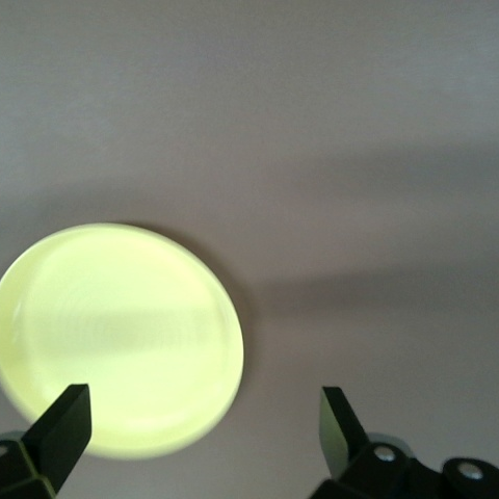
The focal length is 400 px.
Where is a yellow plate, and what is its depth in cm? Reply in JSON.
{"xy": [110, 307], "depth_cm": 29.2}
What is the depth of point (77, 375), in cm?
30.9
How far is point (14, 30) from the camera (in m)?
0.25
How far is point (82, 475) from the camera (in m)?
0.34
